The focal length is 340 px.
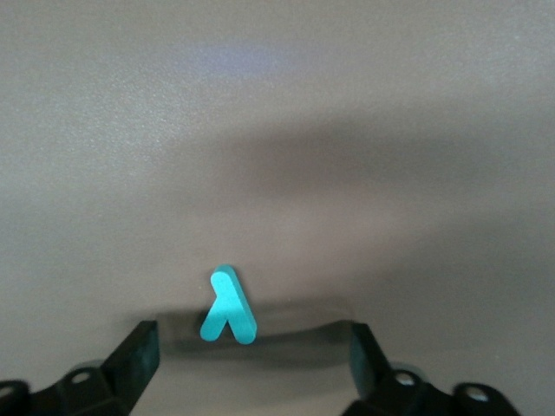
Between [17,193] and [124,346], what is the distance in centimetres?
7.9

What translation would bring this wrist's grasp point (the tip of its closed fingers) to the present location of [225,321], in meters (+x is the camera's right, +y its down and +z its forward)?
(-0.012, -0.012, -0.022)

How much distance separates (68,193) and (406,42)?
0.482 ft

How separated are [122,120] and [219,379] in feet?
0.401

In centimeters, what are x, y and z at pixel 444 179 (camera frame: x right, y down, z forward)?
(6.6, -1.2, 13.4)

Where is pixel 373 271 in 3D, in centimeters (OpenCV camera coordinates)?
(4.0, 2.7, 14.3)

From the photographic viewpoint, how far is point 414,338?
0.150 m

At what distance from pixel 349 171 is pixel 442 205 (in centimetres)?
4.1

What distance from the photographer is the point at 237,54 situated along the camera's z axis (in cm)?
12.6

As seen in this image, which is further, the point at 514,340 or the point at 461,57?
the point at 514,340

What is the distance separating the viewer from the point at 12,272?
147 millimetres

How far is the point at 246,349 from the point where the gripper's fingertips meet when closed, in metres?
0.013

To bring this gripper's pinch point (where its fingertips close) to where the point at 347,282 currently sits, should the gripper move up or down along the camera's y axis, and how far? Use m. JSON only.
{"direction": "up", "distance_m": 0.028}

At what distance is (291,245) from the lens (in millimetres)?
142

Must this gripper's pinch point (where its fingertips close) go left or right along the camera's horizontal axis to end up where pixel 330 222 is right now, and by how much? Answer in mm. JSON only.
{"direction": "right", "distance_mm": 32}

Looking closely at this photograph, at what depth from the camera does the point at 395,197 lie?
13.6 cm

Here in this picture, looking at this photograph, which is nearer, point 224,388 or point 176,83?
point 176,83

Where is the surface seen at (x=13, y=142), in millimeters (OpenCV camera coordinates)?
(-108, -27, 135)

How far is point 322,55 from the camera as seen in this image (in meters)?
0.126

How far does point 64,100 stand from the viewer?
131 mm

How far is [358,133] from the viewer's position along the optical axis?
0.431 ft

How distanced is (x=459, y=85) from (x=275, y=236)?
0.092 meters

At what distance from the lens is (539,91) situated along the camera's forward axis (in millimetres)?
127

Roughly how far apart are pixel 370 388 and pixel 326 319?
0.037 meters
